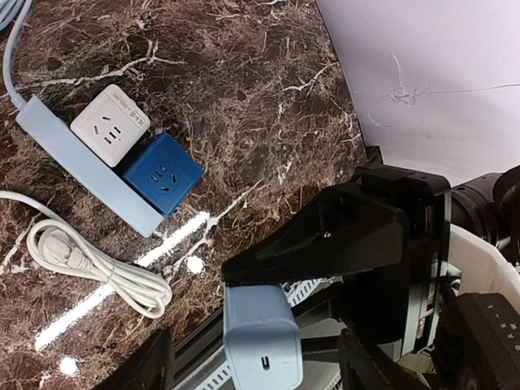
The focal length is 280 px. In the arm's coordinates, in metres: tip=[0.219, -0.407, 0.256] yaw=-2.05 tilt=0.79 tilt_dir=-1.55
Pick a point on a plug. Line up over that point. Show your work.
Plug: at (262, 342)
Going straight down, the gripper lands at: (259, 344)
Gap right in the image ≈ -0.001 m
Gap up in the image ≈ 0.003 m
Image right, in the arm's axes = (cos(yaw), sin(yaw)) = (cos(-2.05), sin(-2.05)) = (-0.461, -0.887)
Image up, in the arm's axes = (-sin(yaw), cos(yaw)) = (0.887, -0.461)
Move = gap right * image right + gap up * image up = -0.001 * (-0.461, -0.887) + 0.003 * (0.887, -0.461) = (0.003, 0.000) m
Goal = tip + move = (0.219, -0.407) + (0.003, 0.000) = (0.222, -0.407) m
Distance to move = sqrt(0.003^2 + 0.000^2) = 0.003 m
Lined up to begin with (within 0.02 m)? 0.003 < 0.02, so yes
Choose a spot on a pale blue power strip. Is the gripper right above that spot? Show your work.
Pale blue power strip: at (85, 166)
Going straight down, the gripper lands at: (259, 344)
Gap right in the image ≈ -0.029 m
Gap up in the image ≈ 0.074 m
Image right, in the arm's axes = (cos(yaw), sin(yaw)) = (cos(-2.05), sin(-2.05)) = (-0.461, -0.887)
Image up, in the arm's axes = (-sin(yaw), cos(yaw)) = (0.887, -0.461)
Move = gap right * image right + gap up * image up = -0.029 * (-0.461, -0.887) + 0.074 * (0.887, -0.461) = (0.079, -0.008) m
Goal = tip + move = (0.219, -0.407) + (0.079, -0.008) = (0.298, -0.415) m
Distance to move = sqrt(0.079^2 + (-0.008)^2) = 0.079 m
Lined up (within 0.02 m)? 0.079 >= 0.02, so no
